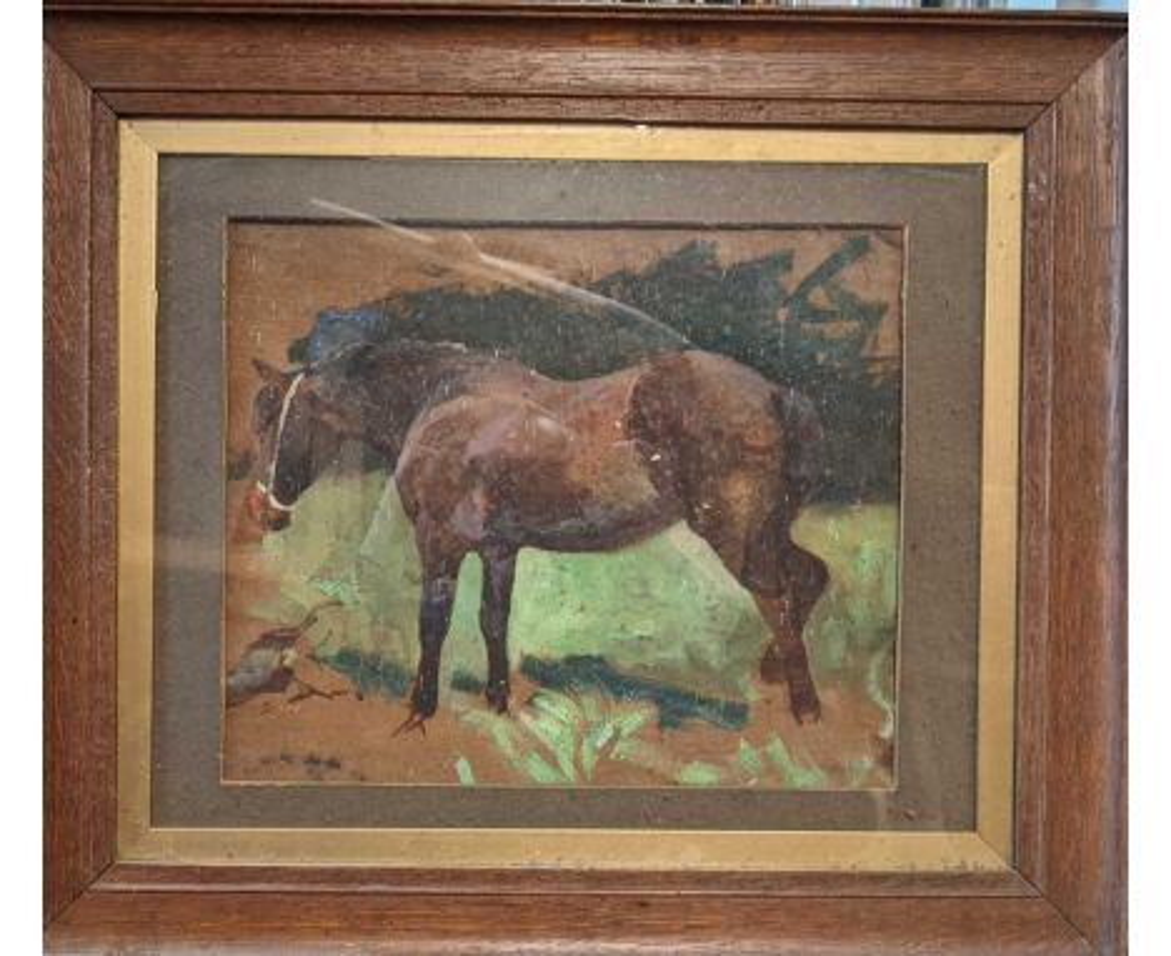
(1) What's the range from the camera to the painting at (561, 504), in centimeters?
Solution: 97.2
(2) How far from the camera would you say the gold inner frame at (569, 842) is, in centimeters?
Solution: 97.3
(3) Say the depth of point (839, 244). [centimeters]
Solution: 97.1
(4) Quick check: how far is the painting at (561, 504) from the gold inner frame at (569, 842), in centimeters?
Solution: 16.1
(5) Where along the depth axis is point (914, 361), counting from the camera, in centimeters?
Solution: 97.0
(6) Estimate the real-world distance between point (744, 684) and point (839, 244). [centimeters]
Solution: 21.5
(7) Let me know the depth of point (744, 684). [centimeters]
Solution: 97.4
